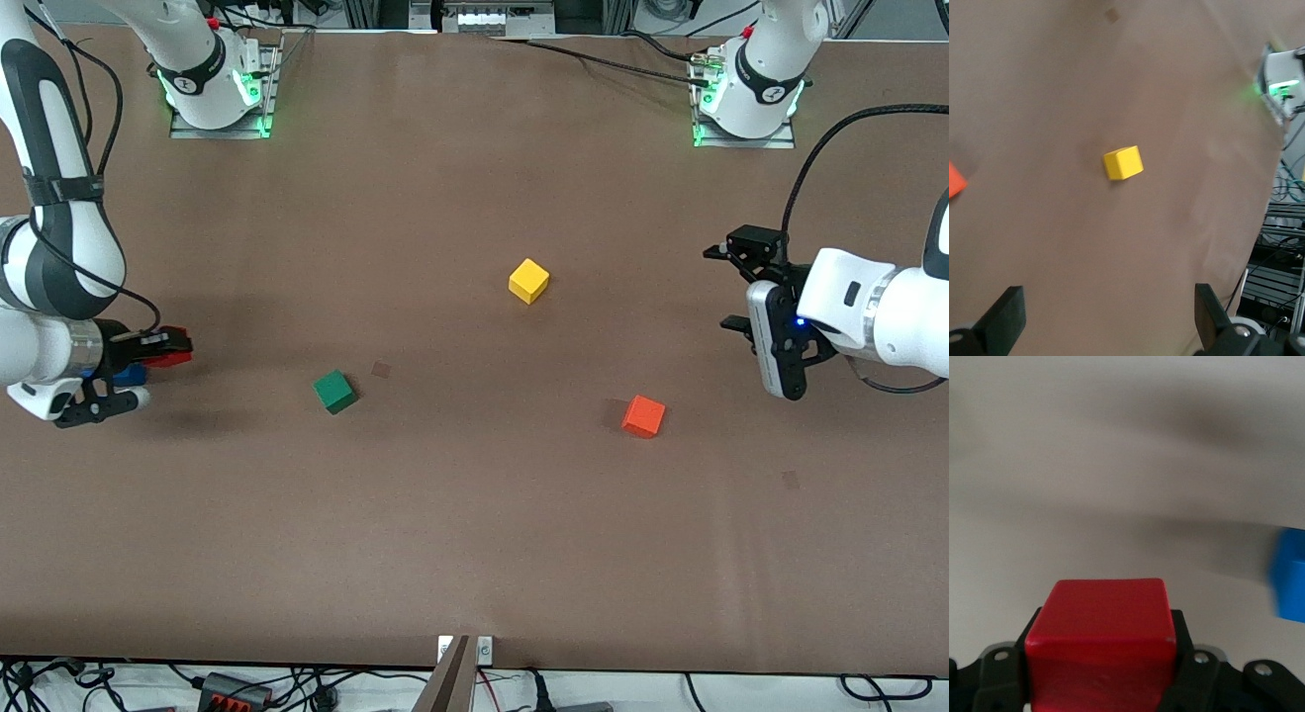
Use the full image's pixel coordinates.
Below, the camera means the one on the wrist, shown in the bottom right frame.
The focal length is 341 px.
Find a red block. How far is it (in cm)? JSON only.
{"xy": [1099, 629], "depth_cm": 11.9}
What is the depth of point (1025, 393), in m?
0.27
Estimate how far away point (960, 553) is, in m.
0.35
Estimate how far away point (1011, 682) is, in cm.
10.1
